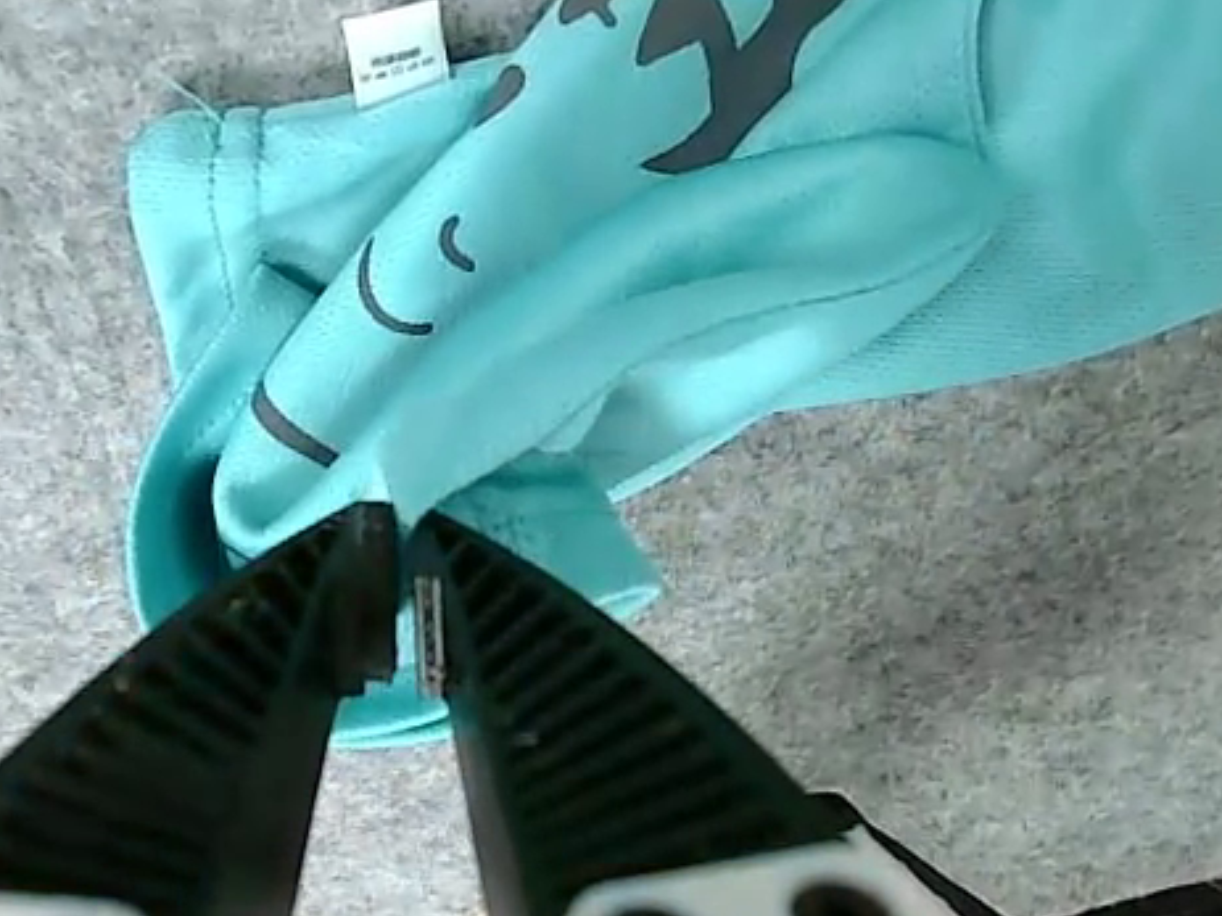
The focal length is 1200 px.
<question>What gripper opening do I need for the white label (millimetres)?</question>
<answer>15 mm</answer>
